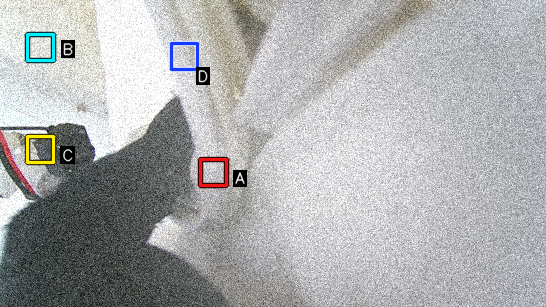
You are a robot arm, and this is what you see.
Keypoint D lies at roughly 67 mm from the camera.
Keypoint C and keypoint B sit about 118 mm from each other.
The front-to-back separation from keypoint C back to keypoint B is 35 mm.
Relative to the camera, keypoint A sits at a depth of 78 mm.
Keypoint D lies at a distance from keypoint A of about 36 mm.
